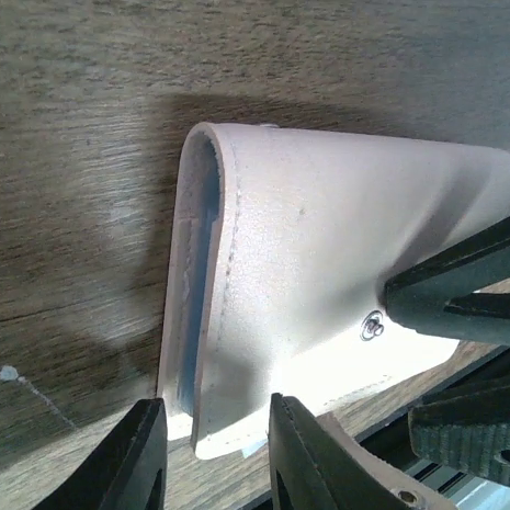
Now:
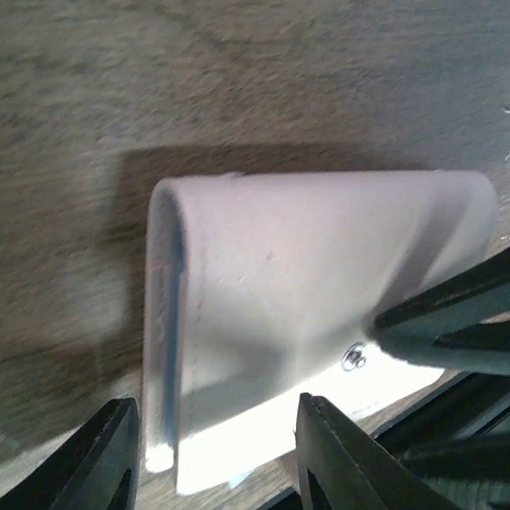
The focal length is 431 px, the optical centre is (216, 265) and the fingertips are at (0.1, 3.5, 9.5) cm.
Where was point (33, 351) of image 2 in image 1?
[72, 303]
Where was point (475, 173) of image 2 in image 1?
[500, 150]
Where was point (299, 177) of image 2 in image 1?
[334, 134]
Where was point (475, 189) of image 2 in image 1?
[498, 164]
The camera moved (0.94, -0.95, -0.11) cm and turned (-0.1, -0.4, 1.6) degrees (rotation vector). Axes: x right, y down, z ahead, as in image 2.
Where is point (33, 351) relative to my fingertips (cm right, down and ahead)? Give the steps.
Same point in image 1: (72, 303)
Lens distortion: small
Corrected for the turn = (72, 303) rotated by (0.1, 0.4, -1.6) degrees = (76, 306)
Disparity in y = 306 − 351 = -45 px
Pixels from centre = 306 − 265 = 41 px
Depth = (focal length × move down − pixels from centre × move ahead) ÷ disparity = (431 × (-0.95) − 41 × (-0.11)) ÷ (-45) = (-409.45 − (-4.51)) ÷ (-45) = -404.94 ÷ (-45) = 9.0 cm
Right of the camera = (x − centre x) × depth ÷ focal length = (33 − 216) × 9.0 ÷ 431 = -3.8 cm
Down from the camera = (y − centre y) × depth ÷ focal length = (351 − 265) × 9.0 ÷ 431 = 1.8 cm
From the fingertips = (right, down, depth) − fingertips = (-3.8, 1.8, 9.0) − (0.1, 3.5, 9.5) = (-3.9, -1.7, -0.5) cm
Between the fingers? maybe
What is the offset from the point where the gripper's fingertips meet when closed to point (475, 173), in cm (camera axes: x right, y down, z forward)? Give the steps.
Same point in image 1: (500, 150)
Lens distortion: small
Corrected for the turn = (500, 150) rotated by (0.1, 0.4, -1.6) degrees = (501, 141)
Disparity in y = 141 − 173 = -32 px
Pixels from centre = 141 − 265 = -124 px
Depth = (focal length × move down − pixels from centre × move ahead) ÷ disparity = (431 × (-0.95) − (-124) × (-0.11)) ÷ (-32) = (-409.45 − 13.64) ÷ (-32) = -423.09 ÷ (-32) = 13.2 cm
Right of the camera = (x − centre x) × depth ÷ focal length = (475 − 216) × 13.2 ÷ 431 = 7.9 cm
Down from the camera = (y − centre y) × depth ÷ focal length = (173 − 265) × 13.2 ÷ 431 = -2.8 cm
From the fingertips = (right, down, depth) − fingertips = (7.9, -2.8, 13.2) − (0.1, 3.5, 9.5) = (7.8, -6.3, 3.7) cm
Between the fingers? no
